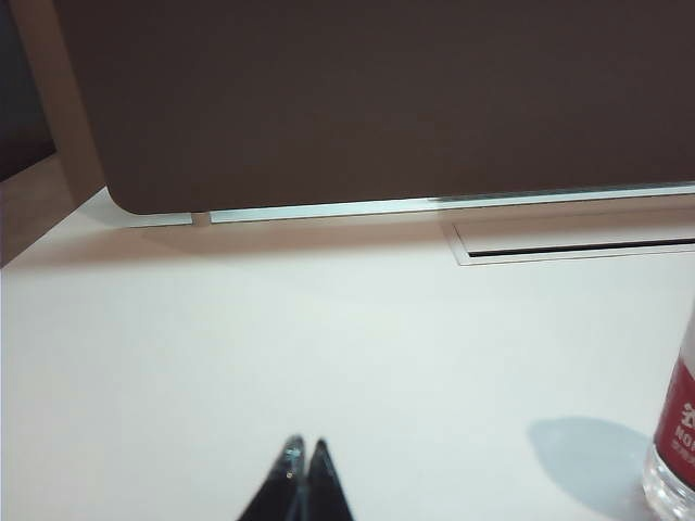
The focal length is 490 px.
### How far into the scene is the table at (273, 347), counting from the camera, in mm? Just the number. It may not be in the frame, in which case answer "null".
405

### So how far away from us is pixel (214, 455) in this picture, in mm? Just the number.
308

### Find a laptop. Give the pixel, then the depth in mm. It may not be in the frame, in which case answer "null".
null

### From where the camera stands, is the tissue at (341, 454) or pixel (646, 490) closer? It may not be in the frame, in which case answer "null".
null

